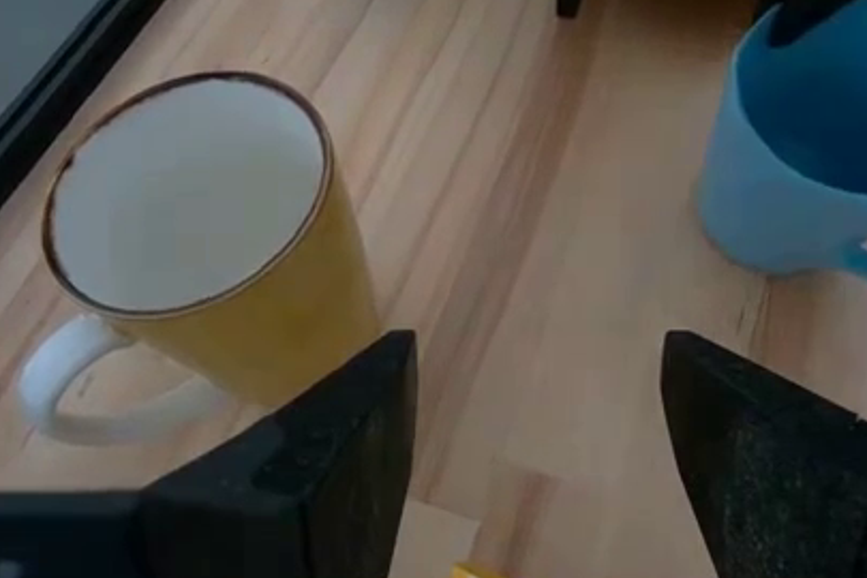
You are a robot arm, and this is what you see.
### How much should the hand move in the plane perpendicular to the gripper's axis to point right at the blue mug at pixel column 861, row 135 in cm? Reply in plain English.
The horizontal and vertical correction to target the blue mug at pixel column 861, row 135 is 14.9 cm right and 0.0 cm up.

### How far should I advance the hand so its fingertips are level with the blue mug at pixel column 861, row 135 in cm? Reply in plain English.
The gripper's remaining advance to be level with the blue mug at pixel column 861, row 135 is 19.9 cm.

